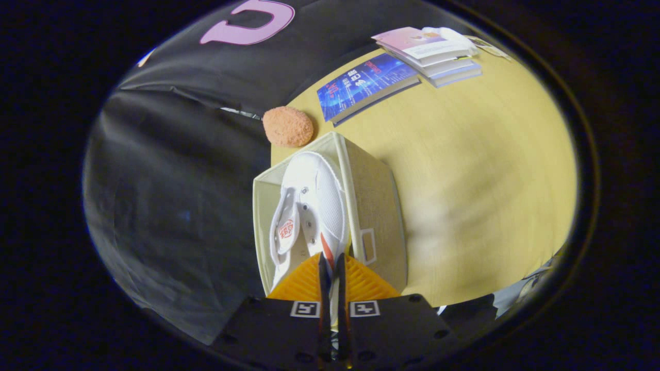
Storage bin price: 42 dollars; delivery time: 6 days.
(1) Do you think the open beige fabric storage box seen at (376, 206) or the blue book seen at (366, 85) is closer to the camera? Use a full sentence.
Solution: In this photo, of the open beige fabric storage box seen at (376, 206) and the blue book seen at (366, 85), the one closer to the camera is the open beige fabric storage box.
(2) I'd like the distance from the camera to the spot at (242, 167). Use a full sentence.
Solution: The camera sees the spot at (242, 167) at a depth of 61.9 cm.
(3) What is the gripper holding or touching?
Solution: Apparently a white shoe
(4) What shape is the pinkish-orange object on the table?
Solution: Rounded, roughly oval
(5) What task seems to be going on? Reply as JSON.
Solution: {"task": "moving a white shoe into or out of a beige storage box"}
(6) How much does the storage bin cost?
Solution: The storage bin costs 42 dollars.
